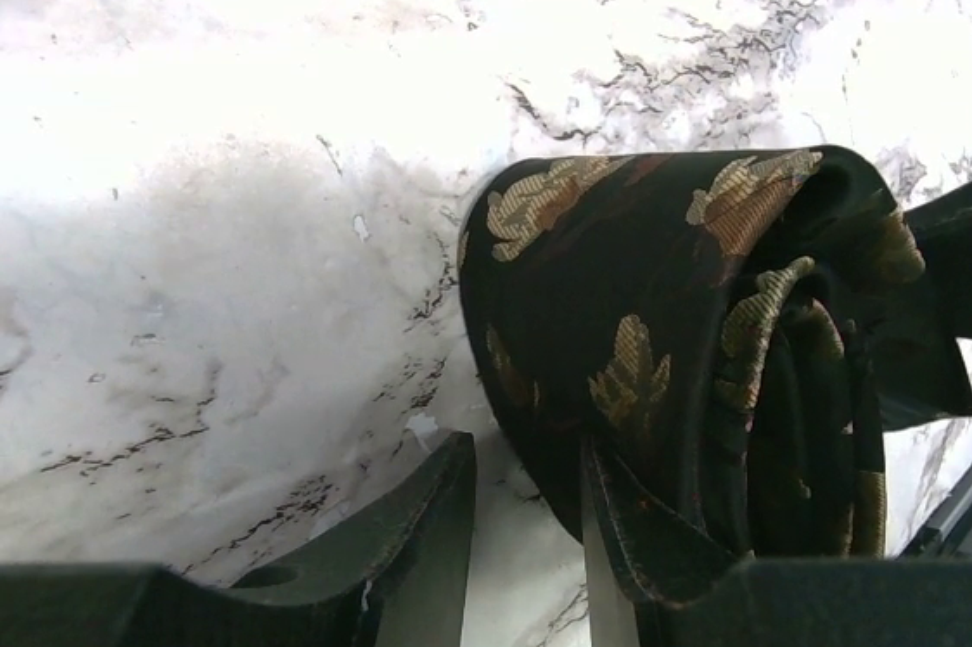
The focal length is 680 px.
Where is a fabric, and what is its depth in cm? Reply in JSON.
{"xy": [685, 310], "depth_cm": 11.1}
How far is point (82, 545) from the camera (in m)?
0.10
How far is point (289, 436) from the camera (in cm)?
12.6
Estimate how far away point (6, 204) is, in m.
0.09
